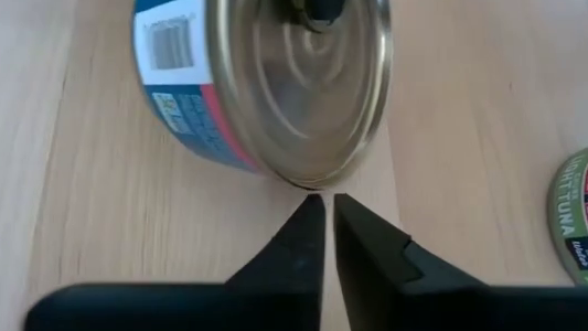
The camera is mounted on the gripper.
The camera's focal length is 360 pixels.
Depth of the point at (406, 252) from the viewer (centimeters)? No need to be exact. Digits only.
7
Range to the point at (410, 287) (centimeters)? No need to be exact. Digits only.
6
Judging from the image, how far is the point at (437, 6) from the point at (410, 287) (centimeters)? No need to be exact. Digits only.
19
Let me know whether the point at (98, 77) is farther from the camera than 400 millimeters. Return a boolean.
False
